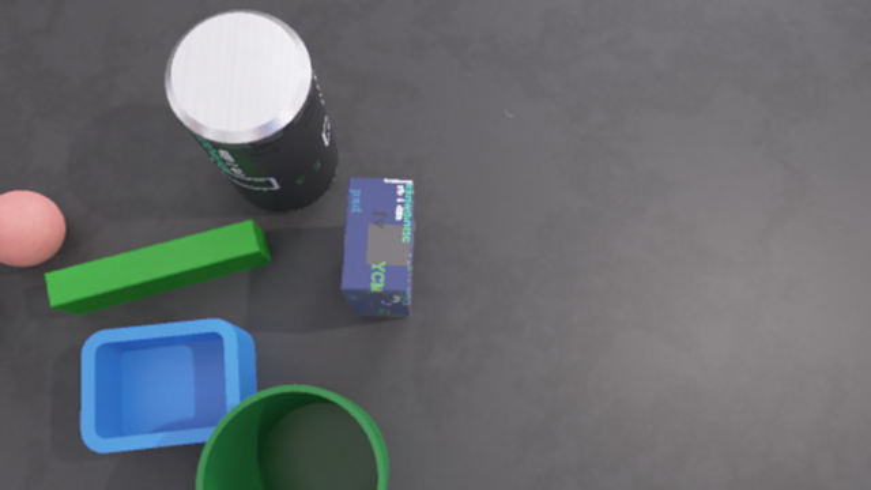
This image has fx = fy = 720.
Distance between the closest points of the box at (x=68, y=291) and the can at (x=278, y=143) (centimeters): 1.3
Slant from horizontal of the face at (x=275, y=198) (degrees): 90
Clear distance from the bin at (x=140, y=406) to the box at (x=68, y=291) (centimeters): 2.2
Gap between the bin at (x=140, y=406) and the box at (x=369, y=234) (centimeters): 6.1
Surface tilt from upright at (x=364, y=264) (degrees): 90
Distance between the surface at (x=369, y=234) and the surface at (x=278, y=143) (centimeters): 6.0
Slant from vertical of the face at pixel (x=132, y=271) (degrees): 90
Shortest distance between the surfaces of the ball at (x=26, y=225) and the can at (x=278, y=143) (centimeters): 9.5
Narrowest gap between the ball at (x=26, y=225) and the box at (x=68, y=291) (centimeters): 1.4
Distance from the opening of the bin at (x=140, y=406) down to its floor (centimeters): 3.5
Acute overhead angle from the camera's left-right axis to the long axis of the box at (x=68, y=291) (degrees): 16
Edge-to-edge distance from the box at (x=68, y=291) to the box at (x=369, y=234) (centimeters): 5.3
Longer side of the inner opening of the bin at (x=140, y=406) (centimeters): 6.7
